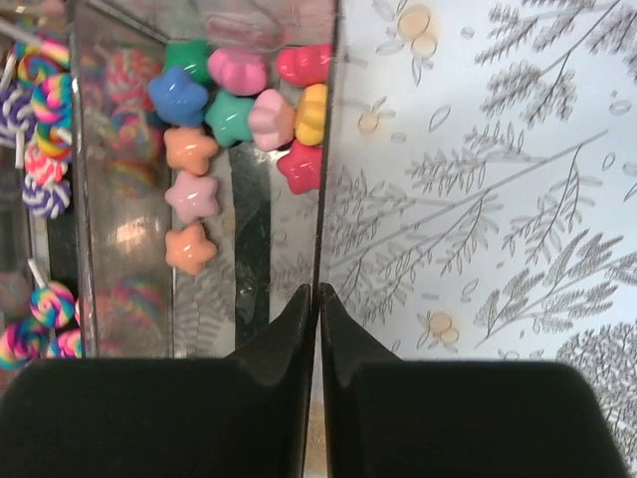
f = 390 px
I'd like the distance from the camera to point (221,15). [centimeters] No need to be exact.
16 centimeters

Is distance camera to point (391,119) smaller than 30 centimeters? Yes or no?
yes

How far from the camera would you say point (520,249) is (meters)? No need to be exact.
0.17 meters

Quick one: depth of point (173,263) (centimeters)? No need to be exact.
19 centimeters

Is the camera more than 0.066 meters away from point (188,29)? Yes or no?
yes

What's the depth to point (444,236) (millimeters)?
173 millimeters

